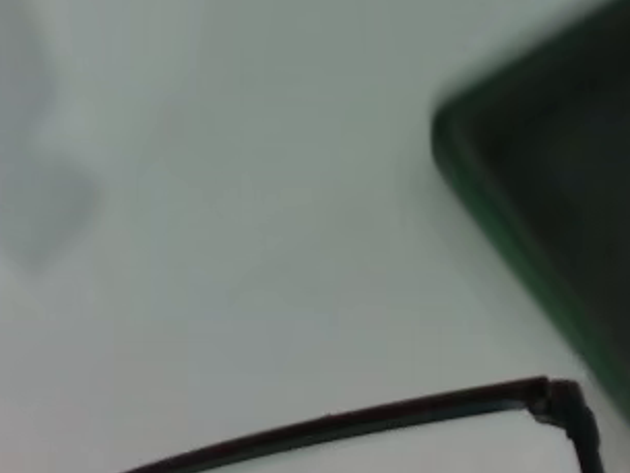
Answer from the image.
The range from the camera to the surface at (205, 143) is 239 millimetres.
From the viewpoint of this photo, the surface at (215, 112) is 241 millimetres away.
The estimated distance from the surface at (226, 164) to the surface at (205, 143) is 6 millimetres.
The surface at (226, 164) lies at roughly 237 millimetres from the camera.
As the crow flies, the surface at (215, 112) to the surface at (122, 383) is 55 millimetres.
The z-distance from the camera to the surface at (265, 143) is 238 millimetres.
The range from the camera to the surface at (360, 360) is 222 millimetres.
